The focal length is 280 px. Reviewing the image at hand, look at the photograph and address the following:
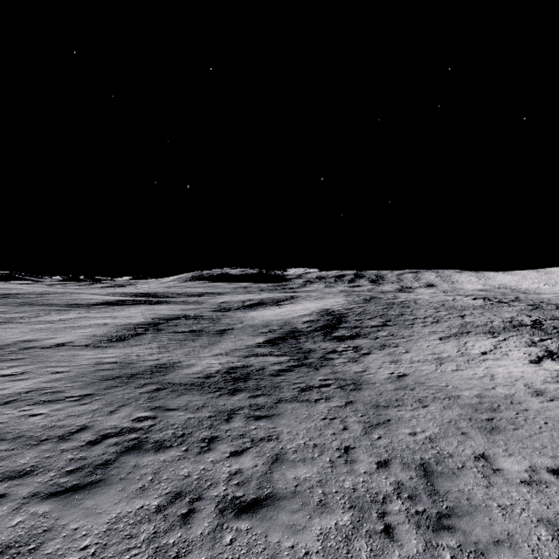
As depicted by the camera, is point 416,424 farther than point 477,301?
No

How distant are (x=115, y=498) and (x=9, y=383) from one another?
10177 millimetres

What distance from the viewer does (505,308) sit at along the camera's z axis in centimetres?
3669

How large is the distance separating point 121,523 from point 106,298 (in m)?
53.5

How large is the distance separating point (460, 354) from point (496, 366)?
272 cm

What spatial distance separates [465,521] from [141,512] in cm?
695

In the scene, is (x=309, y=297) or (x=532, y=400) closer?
(x=532, y=400)

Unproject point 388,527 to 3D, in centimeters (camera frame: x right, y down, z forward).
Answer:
(225, 514, 578)

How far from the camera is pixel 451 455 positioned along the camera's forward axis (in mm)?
8508

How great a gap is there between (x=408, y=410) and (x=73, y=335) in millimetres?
23683

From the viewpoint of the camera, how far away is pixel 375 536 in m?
5.56

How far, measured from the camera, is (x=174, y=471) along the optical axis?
7.09m

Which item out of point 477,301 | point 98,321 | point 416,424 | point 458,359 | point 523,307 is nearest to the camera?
point 416,424

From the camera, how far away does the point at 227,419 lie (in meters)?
9.89

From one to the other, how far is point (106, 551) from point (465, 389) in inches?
603

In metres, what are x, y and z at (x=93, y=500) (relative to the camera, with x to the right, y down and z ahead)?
(-4.02, 4.76, 6.03)

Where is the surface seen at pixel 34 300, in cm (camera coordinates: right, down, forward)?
(-3764, 329, 4294)

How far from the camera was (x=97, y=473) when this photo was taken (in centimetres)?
682

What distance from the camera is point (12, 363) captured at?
48.7ft

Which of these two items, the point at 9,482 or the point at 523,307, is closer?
the point at 9,482

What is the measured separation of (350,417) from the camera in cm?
1061

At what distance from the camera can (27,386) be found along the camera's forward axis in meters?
11.9

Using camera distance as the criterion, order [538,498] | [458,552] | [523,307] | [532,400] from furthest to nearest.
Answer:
[523,307], [532,400], [538,498], [458,552]
